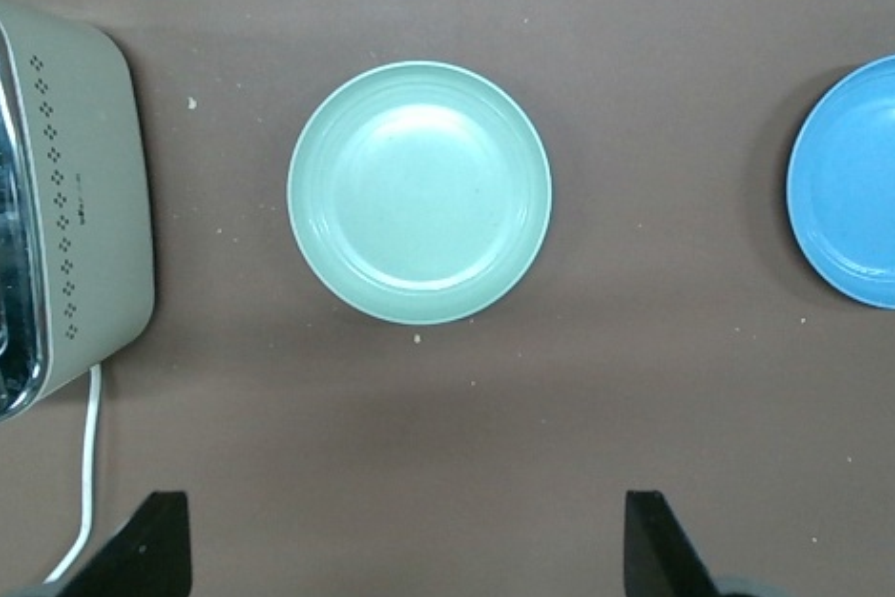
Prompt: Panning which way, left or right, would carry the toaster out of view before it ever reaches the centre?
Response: right

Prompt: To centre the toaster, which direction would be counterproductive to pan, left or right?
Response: right

